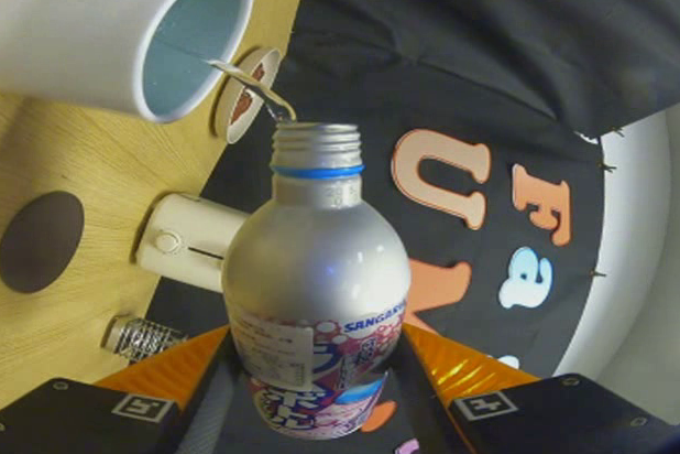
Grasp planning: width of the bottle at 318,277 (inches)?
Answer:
2.4 inches
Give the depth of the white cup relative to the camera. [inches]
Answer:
2.7 inches
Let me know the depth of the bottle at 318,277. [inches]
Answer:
3.9 inches
